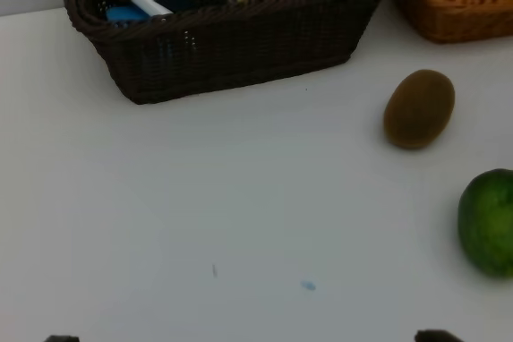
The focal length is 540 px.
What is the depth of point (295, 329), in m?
0.386
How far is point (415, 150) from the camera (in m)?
0.497
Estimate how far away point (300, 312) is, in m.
0.394
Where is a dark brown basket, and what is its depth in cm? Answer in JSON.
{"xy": [226, 54], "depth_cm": 49.1}
